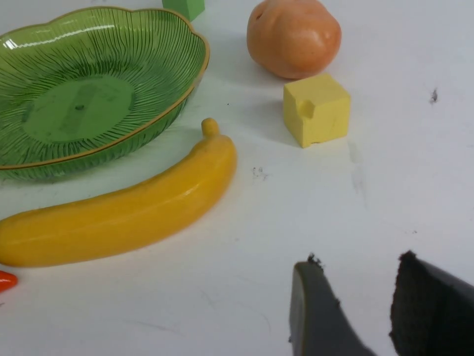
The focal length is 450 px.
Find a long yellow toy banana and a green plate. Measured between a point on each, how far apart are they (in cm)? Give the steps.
Long yellow toy banana: pixel (99, 226), depth ~ 26.5 cm
Green plate: pixel (75, 87), depth ~ 44.2 cm
Offset across the image ~ 13.4 cm
Depth offset = 44.2 - 26.5 = 17.7 cm
Distance = sqrt(offset across the image**2 + depth offset**2) = sqrt(13.4**2 + 17.7**2) = 22.2 cm
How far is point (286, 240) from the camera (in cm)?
27.2
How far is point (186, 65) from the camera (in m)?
0.394
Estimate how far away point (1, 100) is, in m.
0.432
